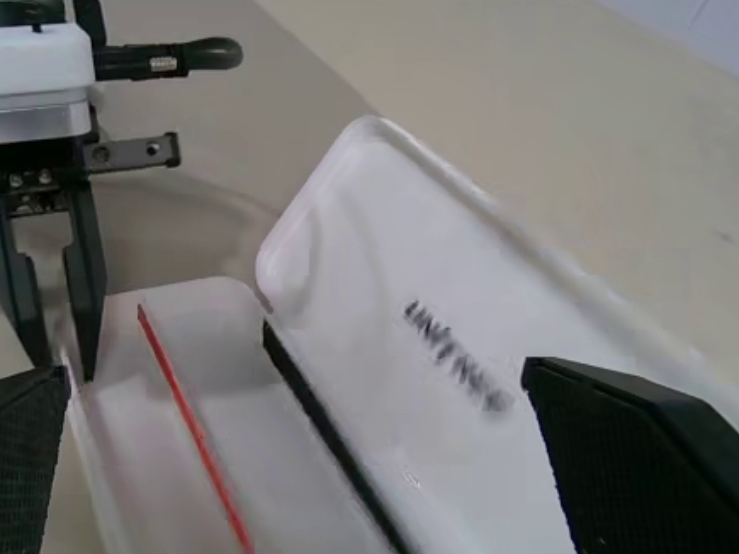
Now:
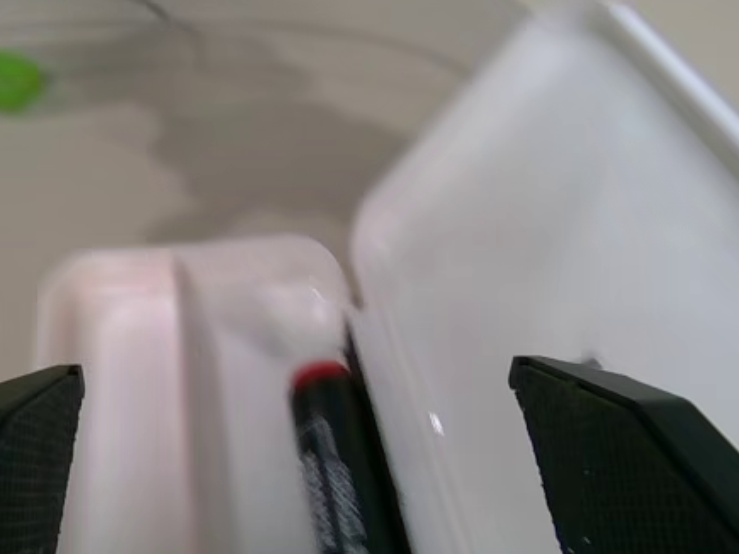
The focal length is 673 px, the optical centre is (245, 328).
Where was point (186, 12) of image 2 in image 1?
[133, 108]
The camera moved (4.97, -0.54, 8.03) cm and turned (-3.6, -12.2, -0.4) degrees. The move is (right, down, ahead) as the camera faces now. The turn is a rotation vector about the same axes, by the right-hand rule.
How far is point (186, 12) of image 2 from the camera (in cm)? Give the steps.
Match in image 1: (133, 108)
Lens distortion: small
Corrected for the turn = (133, 108) rotated by (3.6, 12.2, 0.4) degrees = (278, 63)
Disparity in x = 278 − 186 = 92 px
Pixels from centre = 278 − 245 = 33 px
Depth = (focal length × move right − pixels from centre × move ahead) / disparity = (673 × 4.97 − 33 × 8.03) / 92 = (3344.81 − 264.99) / 92 = 3079.82 / 92 = 33.5 cm
